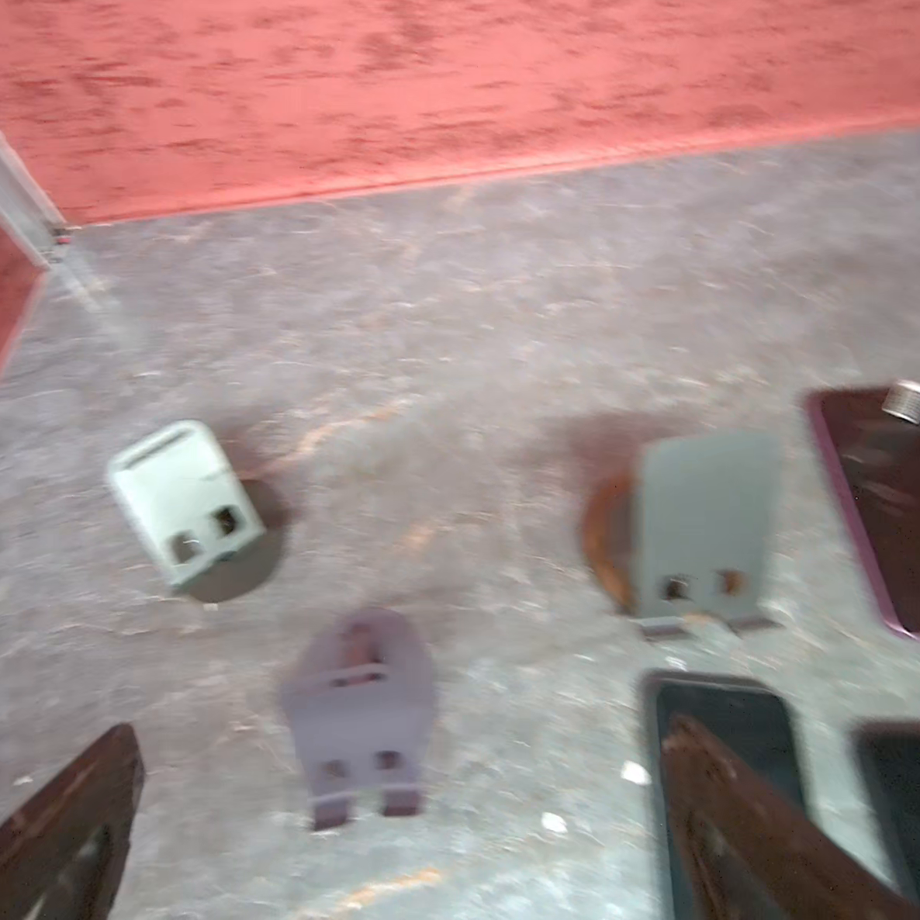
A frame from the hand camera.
the white stand located at (x=186, y=504) grasp width (cm): 6.3
real distance the purple stand located at (x=364, y=714) to the white stand located at (x=186, y=504) (cm): 15.5
farther of the white stand located at (x=186, y=504) and the purple stand located at (x=364, y=714): white stand
